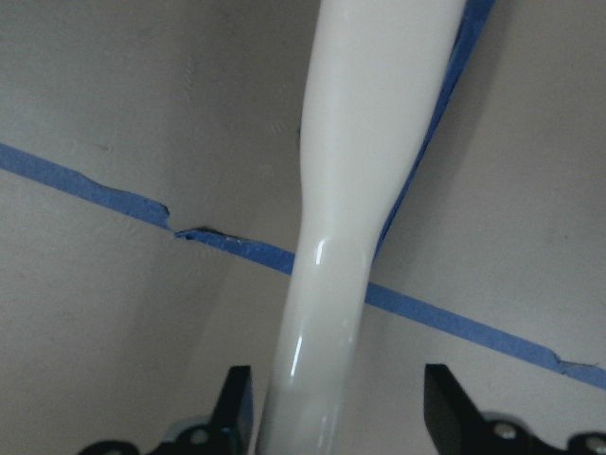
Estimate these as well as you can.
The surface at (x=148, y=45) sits 0.165 metres from the camera.
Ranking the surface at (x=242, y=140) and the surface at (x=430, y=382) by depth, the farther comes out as the surface at (x=242, y=140).
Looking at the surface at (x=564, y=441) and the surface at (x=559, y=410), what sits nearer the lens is the surface at (x=564, y=441).
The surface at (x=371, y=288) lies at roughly 0.195 metres from the camera.
